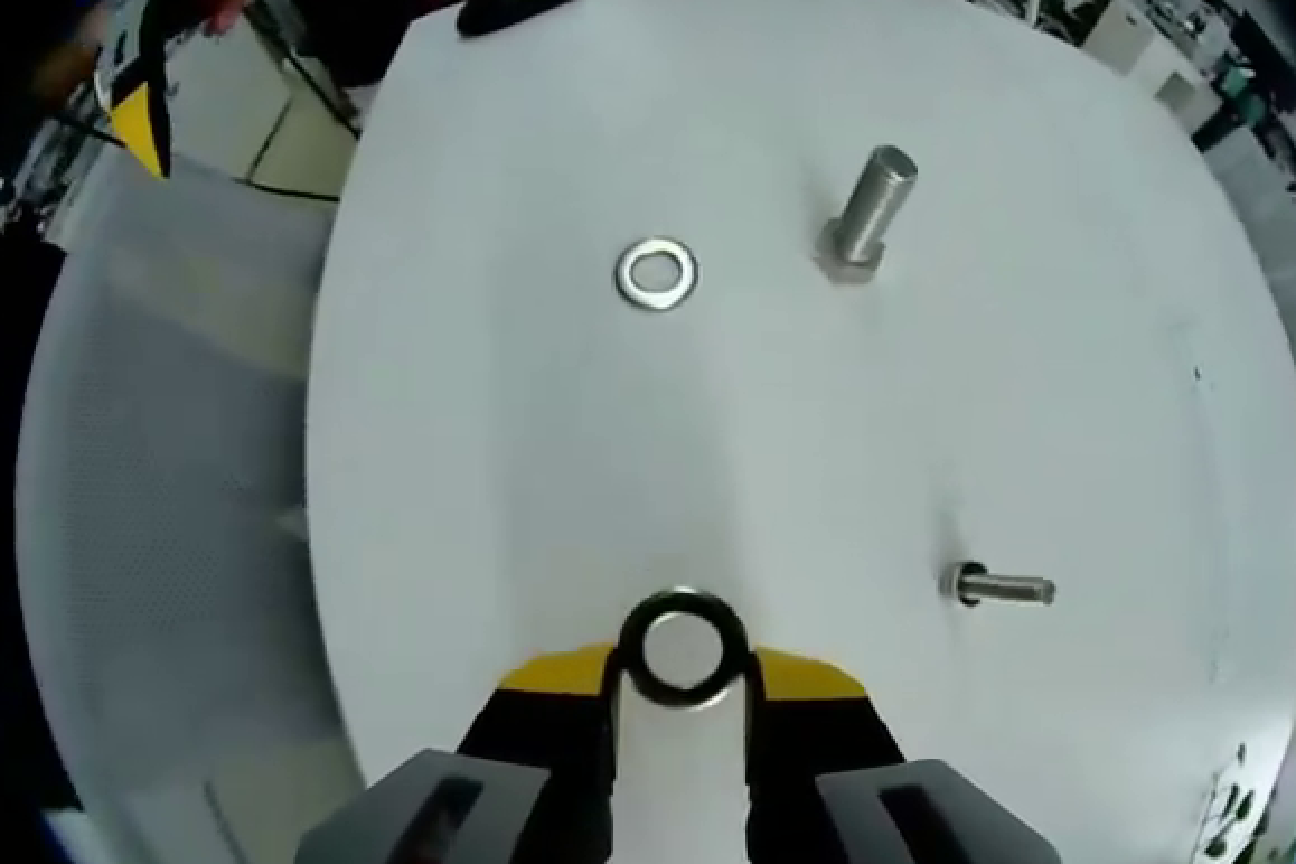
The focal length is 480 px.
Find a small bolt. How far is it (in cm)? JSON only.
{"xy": [1001, 587], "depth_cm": 13.4}
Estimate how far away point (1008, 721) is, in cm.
15.4
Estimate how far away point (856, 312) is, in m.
0.193
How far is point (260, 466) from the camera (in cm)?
17.1
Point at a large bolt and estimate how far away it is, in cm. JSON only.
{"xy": [871, 209], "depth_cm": 15.3}
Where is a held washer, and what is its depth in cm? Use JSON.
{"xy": [683, 600], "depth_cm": 12.9}
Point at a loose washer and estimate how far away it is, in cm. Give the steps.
Location: (654, 271)
Endpoints: (614, 275), (697, 275)
Size in pixels = 697 − 614 = 83 px
True size ≈ 3.6 cm
Distance = focal length × true size / size in pixels = 480 × 3.6 / 83 = 20.8 cm
